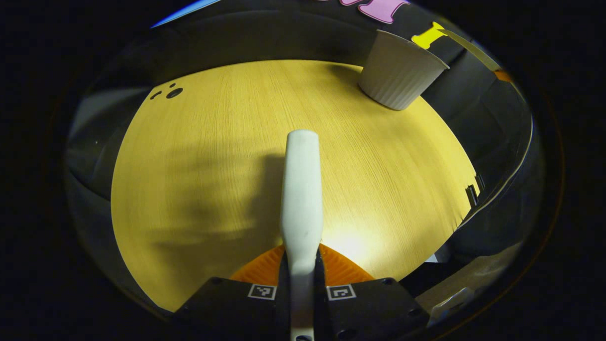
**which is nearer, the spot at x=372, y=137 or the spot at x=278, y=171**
spot at x=278, y=171

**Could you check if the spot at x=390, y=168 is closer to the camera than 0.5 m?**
Yep.

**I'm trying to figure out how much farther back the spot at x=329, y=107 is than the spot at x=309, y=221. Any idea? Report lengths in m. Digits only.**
0.192

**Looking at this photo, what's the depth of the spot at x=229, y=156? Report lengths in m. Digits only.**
0.221

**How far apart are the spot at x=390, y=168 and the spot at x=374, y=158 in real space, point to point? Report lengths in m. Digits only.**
0.037

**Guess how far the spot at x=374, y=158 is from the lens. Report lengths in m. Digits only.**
0.259

